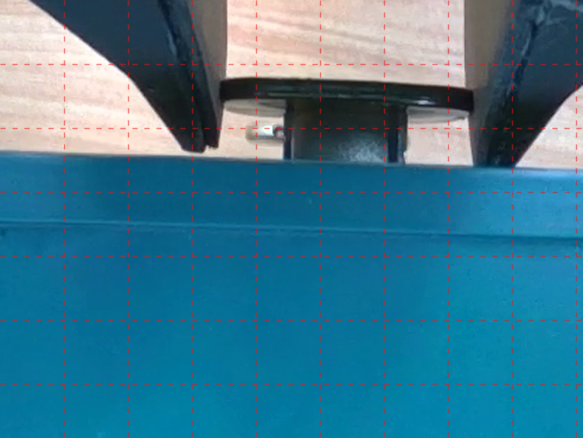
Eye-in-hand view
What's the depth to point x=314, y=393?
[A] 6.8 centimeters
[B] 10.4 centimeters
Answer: [B] 10.4 centimeters
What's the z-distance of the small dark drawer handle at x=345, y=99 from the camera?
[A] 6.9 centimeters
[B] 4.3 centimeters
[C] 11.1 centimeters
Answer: [C] 11.1 centimeters
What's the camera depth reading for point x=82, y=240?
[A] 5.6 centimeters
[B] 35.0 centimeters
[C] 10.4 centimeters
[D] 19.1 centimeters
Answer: [C] 10.4 centimeters
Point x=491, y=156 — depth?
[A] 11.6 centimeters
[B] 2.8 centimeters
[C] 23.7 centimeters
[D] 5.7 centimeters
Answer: [A] 11.6 centimeters
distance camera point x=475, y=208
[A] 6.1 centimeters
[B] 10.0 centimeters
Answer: [B] 10.0 centimeters
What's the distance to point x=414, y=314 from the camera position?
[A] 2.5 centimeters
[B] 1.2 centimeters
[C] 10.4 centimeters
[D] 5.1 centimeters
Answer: [C] 10.4 centimeters
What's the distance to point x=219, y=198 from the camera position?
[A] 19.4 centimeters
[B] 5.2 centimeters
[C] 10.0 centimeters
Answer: [C] 10.0 centimeters
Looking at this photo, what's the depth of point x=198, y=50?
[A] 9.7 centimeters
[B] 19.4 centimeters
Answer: [A] 9.7 centimeters
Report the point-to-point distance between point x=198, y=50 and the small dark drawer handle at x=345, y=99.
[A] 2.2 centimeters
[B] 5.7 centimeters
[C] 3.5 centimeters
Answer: [A] 2.2 centimeters
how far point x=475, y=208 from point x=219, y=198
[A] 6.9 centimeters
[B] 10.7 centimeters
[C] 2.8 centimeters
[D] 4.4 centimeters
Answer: [C] 2.8 centimeters
